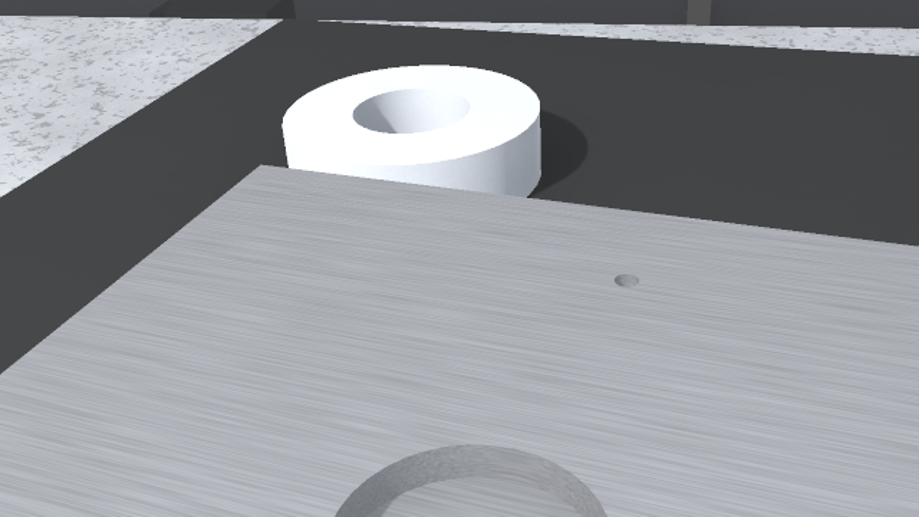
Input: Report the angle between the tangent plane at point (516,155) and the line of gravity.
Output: 0 deg
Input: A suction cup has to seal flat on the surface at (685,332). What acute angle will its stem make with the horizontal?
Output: 90 deg
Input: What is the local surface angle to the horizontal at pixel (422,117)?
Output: 90 deg
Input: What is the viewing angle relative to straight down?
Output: 59 deg
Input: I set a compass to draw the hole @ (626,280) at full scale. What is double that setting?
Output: 0.5cm
